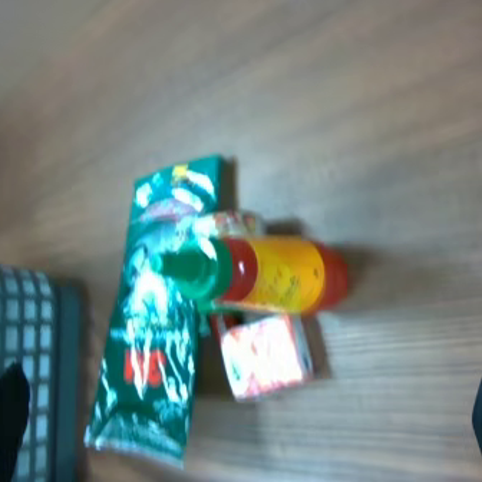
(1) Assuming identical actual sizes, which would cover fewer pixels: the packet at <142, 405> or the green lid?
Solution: the packet
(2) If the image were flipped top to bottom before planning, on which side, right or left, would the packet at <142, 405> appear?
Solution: left
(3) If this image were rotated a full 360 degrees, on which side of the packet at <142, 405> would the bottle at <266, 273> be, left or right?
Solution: right
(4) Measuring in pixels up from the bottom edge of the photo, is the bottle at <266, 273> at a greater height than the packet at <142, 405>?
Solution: yes
